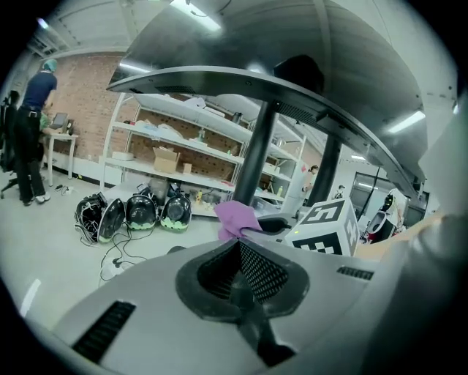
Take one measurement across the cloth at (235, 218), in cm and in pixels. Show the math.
Physical size ~ 7.6 cm
Endpoints: (220, 222), (255, 214)
Size in pixels = sqrt((255 - 220)**2 + (222 - 214)**2) = 36 px
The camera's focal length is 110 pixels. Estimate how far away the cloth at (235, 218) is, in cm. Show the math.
Depth = focal length * physical size / size in pixels = 110 * 7.6 / 36 = 23.2 cm
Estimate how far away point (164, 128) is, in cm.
106.7
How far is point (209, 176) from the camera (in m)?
2.090
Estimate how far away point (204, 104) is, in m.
1.252
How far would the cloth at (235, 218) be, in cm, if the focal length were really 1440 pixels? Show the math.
Depth = focal length * physical size / size in pixels = 1440 * 7.6 / 36 = 304.0 cm
